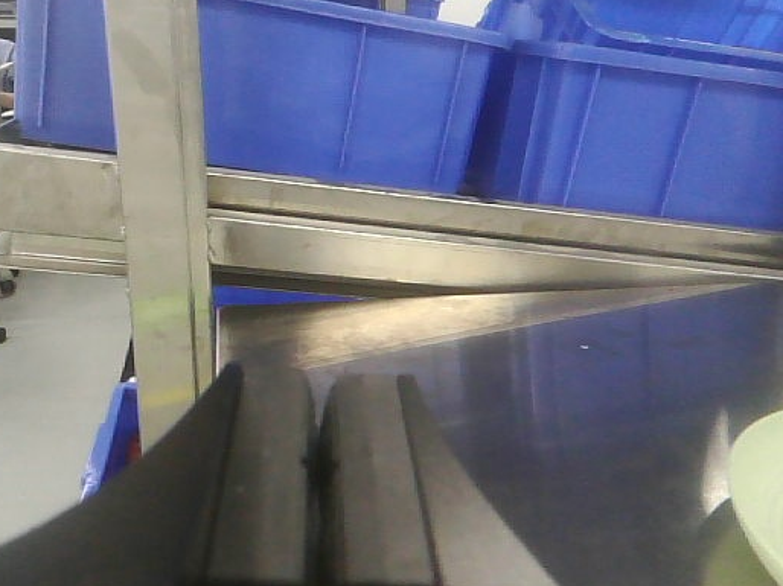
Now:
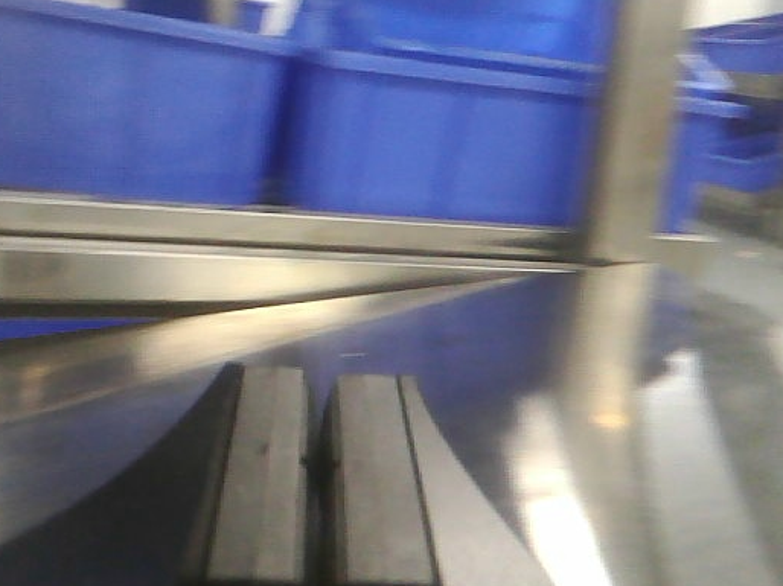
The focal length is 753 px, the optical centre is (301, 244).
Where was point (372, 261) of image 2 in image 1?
[588, 256]
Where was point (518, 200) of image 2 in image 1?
[740, 200]
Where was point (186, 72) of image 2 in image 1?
[402, 62]
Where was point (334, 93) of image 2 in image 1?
[553, 84]
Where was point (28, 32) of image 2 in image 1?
[262, 23]
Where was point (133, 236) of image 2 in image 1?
[354, 219]
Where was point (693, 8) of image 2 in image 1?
out of view
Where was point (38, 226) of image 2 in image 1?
[271, 204]
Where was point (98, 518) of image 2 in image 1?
on the gripper
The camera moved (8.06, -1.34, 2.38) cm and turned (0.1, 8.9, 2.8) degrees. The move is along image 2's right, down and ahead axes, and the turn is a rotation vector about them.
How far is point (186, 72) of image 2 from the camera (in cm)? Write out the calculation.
Match in image 1: (402, 62)
Lens distortion: small
Corrected for the turn = (402, 62) rotated by (-0.1, -8.9, -2.8) degrees = (276, 63)
Parallax in x = 276 - 186 = 90 px
Pixels from centre = 276 - 301 = -25 px
Depth = (focal length * move right - pixels from centre * move ahead) / parallax = (753 * 8.06 - (-25) * 2.38) / 90 = (6069.18 - (-59.5)) / 90 = 6128.68 / 90 = 68.1 cm
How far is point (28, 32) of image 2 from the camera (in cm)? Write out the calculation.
Match in image 1: (262, 23)
Lens distortion: small
Corrected for the turn = (262, 23) rotated by (-0.1, -8.9, -2.8) degrees = (132, 25)
Parallax in x = 132 - 28 = 104 px
Pixels from centre = 132 - 301 = -169 px
Depth = (focal length * move right - pixels from centre * move ahead) / parallax = (753 * 8.06 - (-169) * 2.38) / 104 = (6069.18 - (-402.22)) / 104 = 6471.4 / 104 = 62.2 cm
